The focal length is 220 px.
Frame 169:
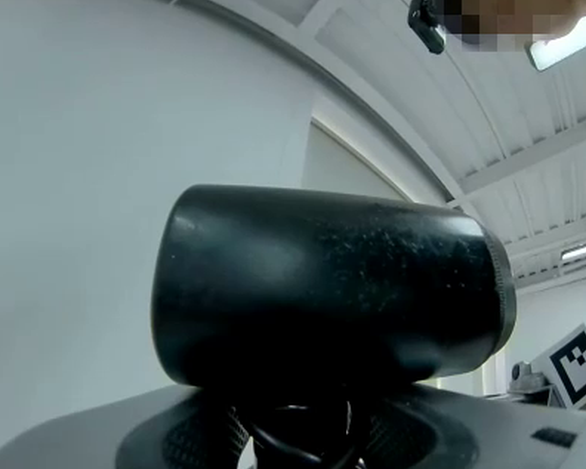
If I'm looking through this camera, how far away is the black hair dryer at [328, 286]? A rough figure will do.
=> 3in, roughly.
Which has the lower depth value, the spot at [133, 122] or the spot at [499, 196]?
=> The nearer one is the spot at [133, 122].
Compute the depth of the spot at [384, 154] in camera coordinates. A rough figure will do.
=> Around 61in.
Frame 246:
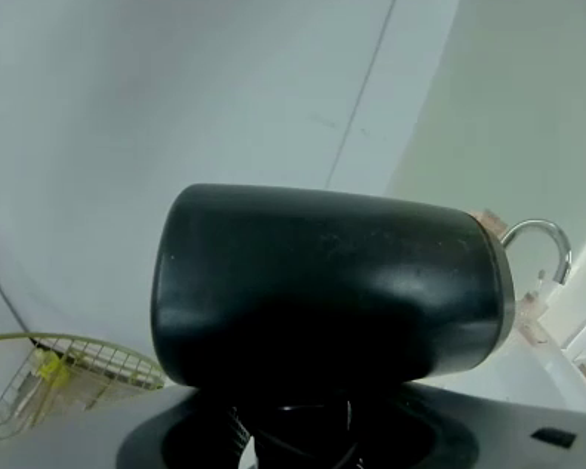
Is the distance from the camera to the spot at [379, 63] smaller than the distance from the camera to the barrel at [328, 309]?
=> nope
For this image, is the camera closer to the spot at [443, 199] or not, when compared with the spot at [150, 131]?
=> nope
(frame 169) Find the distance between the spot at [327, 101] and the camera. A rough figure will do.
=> I'd estimate 51in.
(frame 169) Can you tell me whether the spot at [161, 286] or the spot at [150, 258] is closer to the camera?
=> Pretty sure it's the spot at [161, 286].
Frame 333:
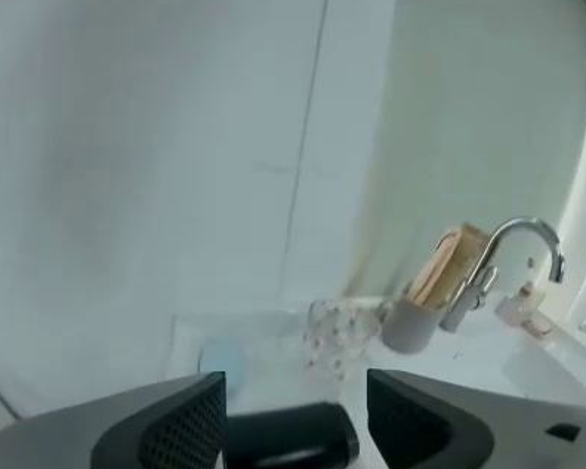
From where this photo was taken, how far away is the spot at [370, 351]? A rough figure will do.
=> Somewhere near 13in.
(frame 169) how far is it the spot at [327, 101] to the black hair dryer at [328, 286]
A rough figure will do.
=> The distance is about 59in.
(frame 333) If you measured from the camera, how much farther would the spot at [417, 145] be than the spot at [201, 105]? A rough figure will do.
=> The spot at [417, 145] sits 9in further back.
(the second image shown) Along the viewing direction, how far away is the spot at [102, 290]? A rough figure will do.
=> The depth is 18in.
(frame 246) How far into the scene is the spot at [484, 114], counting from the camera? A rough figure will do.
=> Roughly 17in.
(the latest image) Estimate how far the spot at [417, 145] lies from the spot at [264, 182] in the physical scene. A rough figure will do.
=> About 16in, straight-line.
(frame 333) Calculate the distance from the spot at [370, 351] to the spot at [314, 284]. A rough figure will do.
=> Close to 6in.
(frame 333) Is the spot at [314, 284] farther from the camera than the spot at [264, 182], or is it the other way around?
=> The spot at [314, 284] is the farther one.
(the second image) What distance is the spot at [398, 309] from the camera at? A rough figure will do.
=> Looks like 3in.
